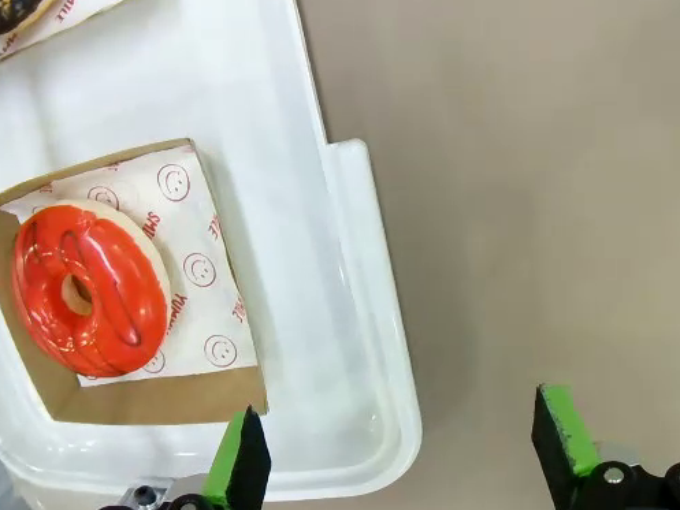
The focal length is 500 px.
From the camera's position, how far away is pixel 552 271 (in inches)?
8.90

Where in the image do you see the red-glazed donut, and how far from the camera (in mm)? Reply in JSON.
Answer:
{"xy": [92, 289], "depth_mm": 209}

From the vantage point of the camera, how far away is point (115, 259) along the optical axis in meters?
0.21

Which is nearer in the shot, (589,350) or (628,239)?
(628,239)

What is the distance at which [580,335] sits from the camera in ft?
0.77

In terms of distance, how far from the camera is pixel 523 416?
0.25 meters

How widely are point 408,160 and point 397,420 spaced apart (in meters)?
0.12

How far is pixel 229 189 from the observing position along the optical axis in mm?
223

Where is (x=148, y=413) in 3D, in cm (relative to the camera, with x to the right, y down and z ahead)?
(-10.3, 8.4, 24.2)

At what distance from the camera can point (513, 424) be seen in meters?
0.26

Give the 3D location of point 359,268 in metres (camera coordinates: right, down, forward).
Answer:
(0.008, 0.006, 0.209)

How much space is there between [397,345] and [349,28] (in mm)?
142

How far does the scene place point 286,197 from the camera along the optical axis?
0.725ft

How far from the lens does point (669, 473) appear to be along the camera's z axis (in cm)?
8.3

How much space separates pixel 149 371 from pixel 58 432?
109 millimetres

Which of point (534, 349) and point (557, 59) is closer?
point (557, 59)

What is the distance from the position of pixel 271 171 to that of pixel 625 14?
0.597 ft
